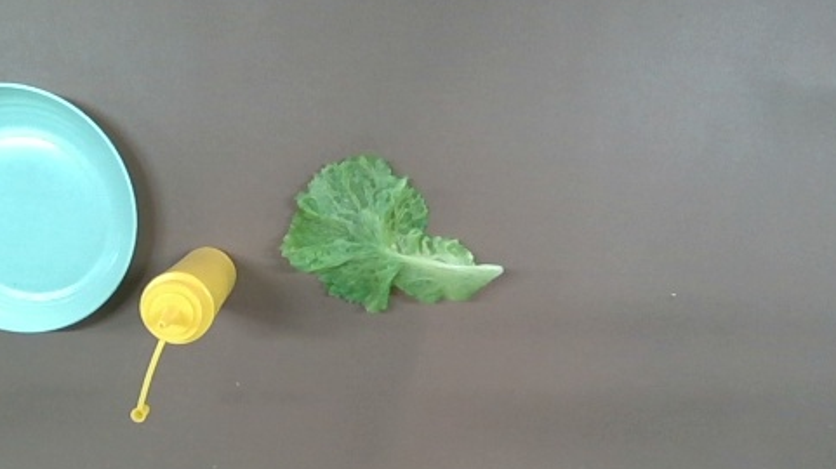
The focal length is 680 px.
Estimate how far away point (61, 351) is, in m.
0.590
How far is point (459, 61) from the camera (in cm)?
52.7
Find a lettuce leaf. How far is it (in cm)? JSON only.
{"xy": [357, 233], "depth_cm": 54.2}
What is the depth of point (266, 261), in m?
0.569
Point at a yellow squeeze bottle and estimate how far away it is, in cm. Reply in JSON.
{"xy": [183, 297], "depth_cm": 42.2}
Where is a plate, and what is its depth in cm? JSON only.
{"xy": [13, 197], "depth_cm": 55.3}
